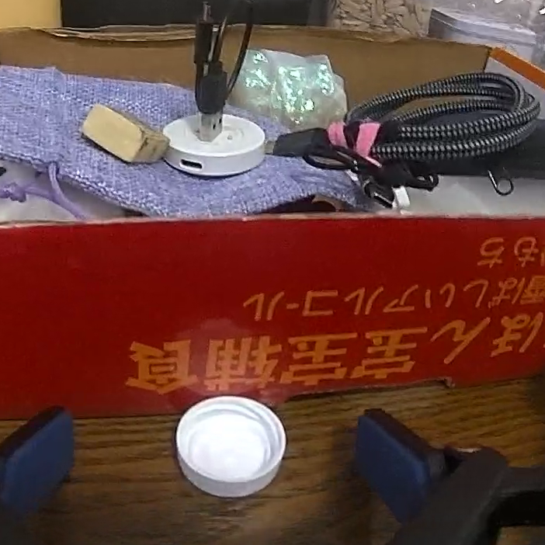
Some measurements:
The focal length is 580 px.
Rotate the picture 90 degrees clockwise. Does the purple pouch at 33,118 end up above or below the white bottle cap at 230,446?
above
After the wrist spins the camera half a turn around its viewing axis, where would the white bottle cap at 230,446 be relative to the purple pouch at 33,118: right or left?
left
